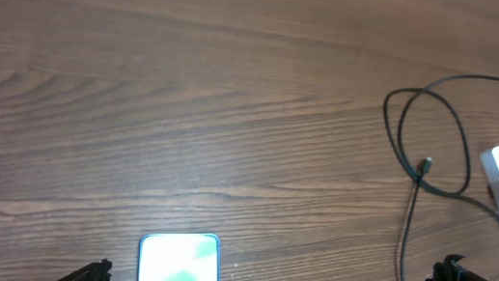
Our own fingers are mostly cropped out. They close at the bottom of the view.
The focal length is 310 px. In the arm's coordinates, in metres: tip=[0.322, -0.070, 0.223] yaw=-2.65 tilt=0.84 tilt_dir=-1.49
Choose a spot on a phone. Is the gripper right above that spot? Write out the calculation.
Phone: pixel (179, 256)
Spot straight below the gripper: (161, 269)
Offset right in the picture ≈ 0.015 m
Offset up in the picture ≈ 0.013 m
Picture right, in the arm's axes = (cos(yaw), sin(yaw)) = (cos(-2.65), sin(-2.65)) = (-0.882, -0.472)
Picture up, in the arm's axes = (-sin(yaw), cos(yaw)) = (0.472, -0.882)
Move = offset right * picture right + offset up * picture up = 0.015 * (-0.882, -0.472) + 0.013 * (0.472, -0.882) = (-0.007, -0.019) m
New position = tip + move = (0.322, -0.070) + (-0.007, -0.019) = (0.315, -0.089) m
Length of the move = sqrt((-0.007)^2 + (-0.019)^2) = 0.02025 m
Lined up (within 0.02 m)? 0.02025 >= 0.02, so no
